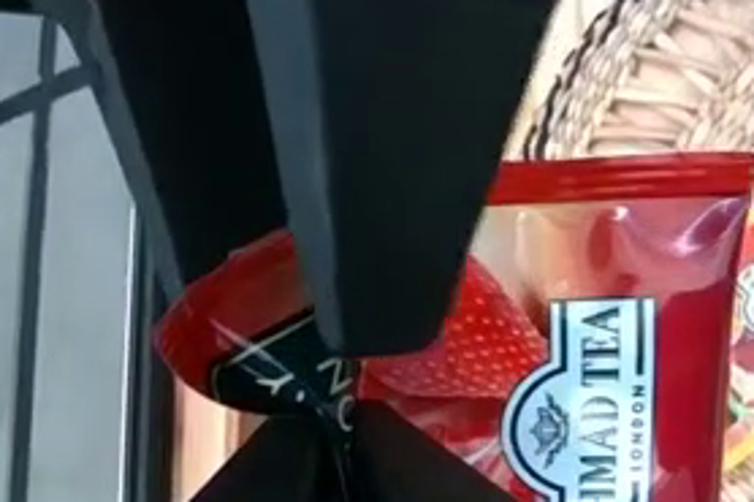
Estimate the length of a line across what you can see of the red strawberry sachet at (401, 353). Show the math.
Physical size ≈ 6.7 cm
Edge pixels: (158, 332), (725, 382)
Size in pixels = √((725 − 158)² + (382 − 332)²) = 569 px
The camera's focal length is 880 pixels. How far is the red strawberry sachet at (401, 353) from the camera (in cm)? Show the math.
Distance = focal length × physical size ÷ size in pixels = 880 × 6.7 ÷ 569 = 10.4 cm
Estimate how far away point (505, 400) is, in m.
0.104
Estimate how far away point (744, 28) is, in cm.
32.0
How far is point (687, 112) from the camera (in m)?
0.330
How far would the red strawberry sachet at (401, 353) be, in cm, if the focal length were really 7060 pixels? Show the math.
Distance = focal length × physical size ÷ size in pixels = 7060 × 6.7 ÷ 569 = 83.1 cm
